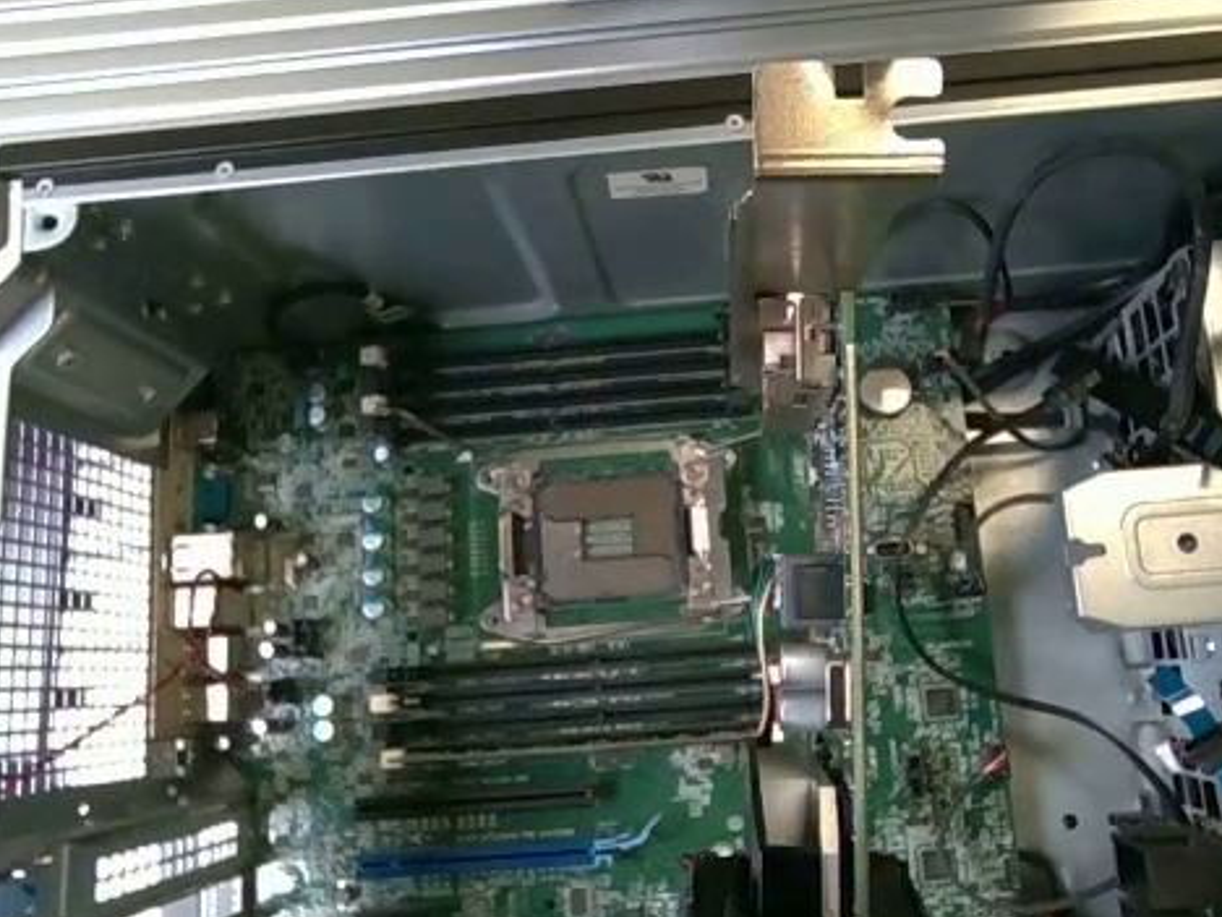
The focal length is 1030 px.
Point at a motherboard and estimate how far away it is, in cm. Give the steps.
Position in the image: (557, 536)
Edge pixels: (253, 716), (984, 629)
Apparent size = sqrt((984 - 253)**2 + (716 - 629)**2) = 736 px
True size ~ 28.4 cm
Depth = focal length * true size / apparent size = 1030 * 28.4 / 736 = 39.7 cm
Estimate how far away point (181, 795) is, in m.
0.360
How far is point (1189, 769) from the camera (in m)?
0.365
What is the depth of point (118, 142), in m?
0.278
